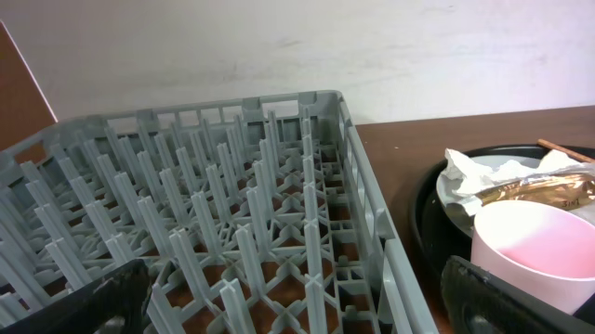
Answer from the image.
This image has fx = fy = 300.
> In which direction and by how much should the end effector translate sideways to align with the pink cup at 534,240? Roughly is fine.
18 centimeters to the right
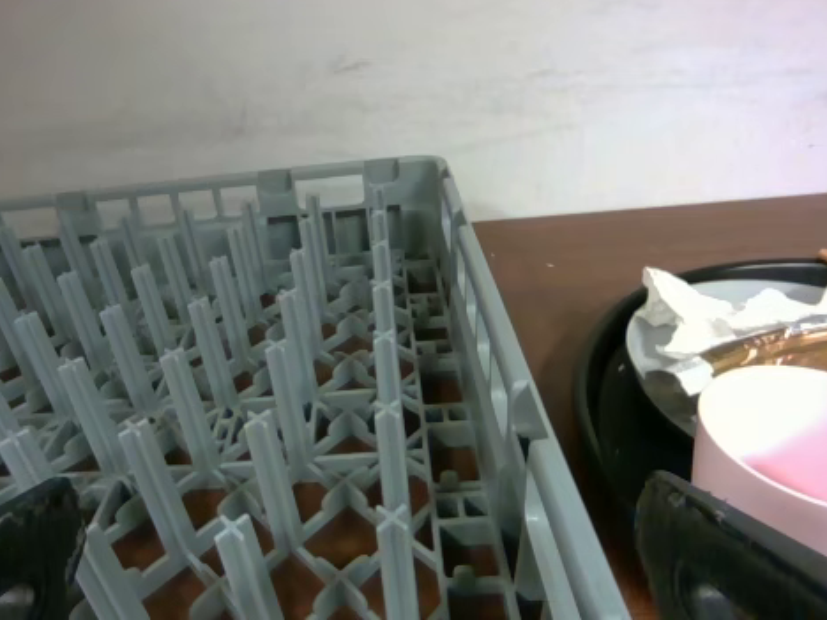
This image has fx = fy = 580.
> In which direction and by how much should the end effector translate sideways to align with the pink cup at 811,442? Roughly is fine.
18 centimeters to the right
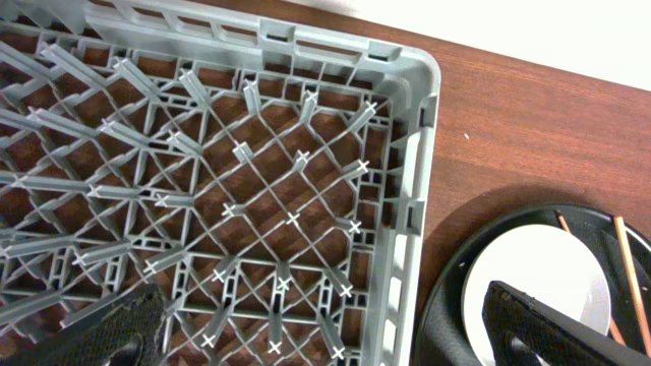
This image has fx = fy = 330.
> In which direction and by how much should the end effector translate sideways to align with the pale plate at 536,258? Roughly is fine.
25 centimeters to the right
